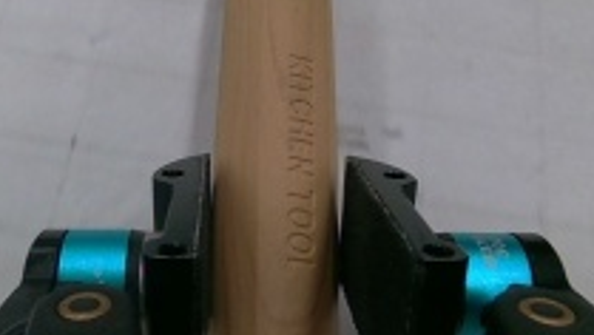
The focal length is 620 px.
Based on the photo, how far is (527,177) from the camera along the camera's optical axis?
130 millimetres

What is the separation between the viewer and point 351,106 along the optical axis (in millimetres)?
131

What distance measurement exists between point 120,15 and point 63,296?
3.33 inches

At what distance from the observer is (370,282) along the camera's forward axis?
0.272ft

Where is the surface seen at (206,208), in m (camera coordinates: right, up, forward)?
(-0.013, -0.006, 0.084)

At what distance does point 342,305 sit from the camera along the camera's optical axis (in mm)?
98

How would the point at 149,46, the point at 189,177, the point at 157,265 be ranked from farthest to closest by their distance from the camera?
1. the point at 149,46
2. the point at 189,177
3. the point at 157,265

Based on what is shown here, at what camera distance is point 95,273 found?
0.073 metres

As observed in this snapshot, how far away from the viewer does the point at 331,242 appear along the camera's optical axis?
0.294ft

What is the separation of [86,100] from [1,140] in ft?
0.062

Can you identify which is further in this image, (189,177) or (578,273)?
(578,273)

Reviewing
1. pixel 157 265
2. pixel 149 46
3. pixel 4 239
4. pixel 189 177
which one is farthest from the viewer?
pixel 149 46

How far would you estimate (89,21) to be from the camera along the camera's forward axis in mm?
132

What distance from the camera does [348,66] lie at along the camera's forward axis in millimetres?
136

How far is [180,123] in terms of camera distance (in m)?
0.125

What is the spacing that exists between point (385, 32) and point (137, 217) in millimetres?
68

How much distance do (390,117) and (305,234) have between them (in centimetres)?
5.2

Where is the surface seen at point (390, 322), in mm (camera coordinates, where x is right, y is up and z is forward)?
(11, -19, 77)

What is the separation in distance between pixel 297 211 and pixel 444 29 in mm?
74

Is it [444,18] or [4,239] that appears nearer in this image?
[4,239]

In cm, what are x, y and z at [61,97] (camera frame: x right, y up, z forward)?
(-4.9, 1.4, 12.3)

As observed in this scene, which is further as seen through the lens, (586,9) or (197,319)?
(586,9)

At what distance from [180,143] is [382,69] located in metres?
0.046
